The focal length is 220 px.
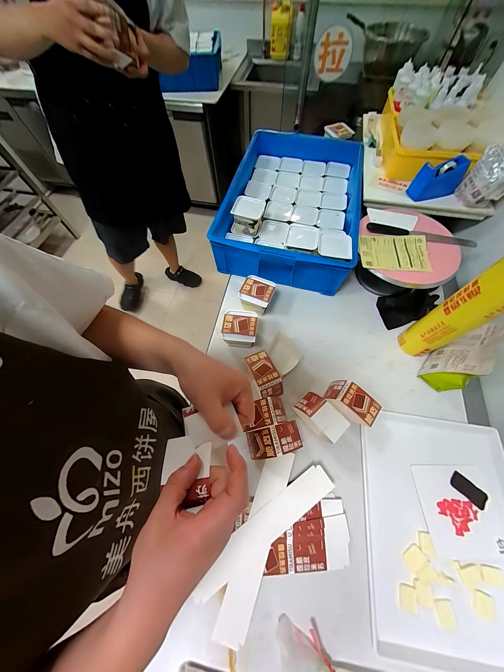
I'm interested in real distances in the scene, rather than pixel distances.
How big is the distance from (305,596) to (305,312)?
0.656 metres

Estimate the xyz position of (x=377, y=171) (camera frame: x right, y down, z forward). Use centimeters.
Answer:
(43.8, -57.5, 76.4)

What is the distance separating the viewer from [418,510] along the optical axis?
48.5 cm

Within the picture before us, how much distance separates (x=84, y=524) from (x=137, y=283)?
1.658 m

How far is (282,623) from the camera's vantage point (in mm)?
414

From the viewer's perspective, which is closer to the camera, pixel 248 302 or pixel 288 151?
pixel 248 302

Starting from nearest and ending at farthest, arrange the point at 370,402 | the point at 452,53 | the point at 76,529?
the point at 76,529
the point at 370,402
the point at 452,53

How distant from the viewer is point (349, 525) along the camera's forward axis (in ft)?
1.570

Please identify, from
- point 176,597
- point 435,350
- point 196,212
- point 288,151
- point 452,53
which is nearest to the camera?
point 176,597

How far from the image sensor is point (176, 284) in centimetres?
188.4

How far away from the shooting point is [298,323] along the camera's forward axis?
0.694 metres

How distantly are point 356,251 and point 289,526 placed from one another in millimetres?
695

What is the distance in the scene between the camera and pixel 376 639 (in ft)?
1.308

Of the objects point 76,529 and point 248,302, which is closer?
point 76,529

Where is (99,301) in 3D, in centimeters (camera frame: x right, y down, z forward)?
(-22.2, -5.0, 31.8)

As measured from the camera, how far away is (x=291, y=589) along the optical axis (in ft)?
1.436

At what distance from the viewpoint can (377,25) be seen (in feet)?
4.875

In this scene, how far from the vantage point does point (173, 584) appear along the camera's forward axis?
17.6cm

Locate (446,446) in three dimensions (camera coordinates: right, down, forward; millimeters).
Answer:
(481, 272, 539)

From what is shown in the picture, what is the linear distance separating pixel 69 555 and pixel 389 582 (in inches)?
22.97

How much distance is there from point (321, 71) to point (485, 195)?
0.892 m

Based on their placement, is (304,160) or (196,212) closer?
(304,160)

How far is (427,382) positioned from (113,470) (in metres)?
0.746
